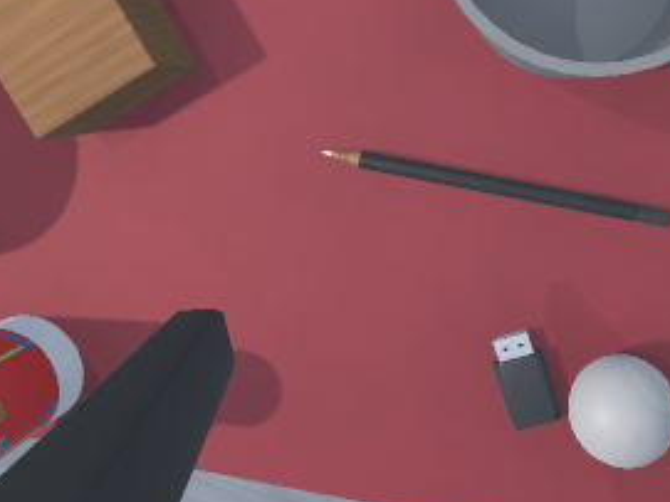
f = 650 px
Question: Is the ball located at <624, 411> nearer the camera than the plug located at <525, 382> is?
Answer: Yes.

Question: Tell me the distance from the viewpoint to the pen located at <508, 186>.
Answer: 23.5 cm.

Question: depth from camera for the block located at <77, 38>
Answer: 24.1 cm.

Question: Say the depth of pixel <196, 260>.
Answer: 28.7 cm.

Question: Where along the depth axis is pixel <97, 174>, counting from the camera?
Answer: 28.9 cm.

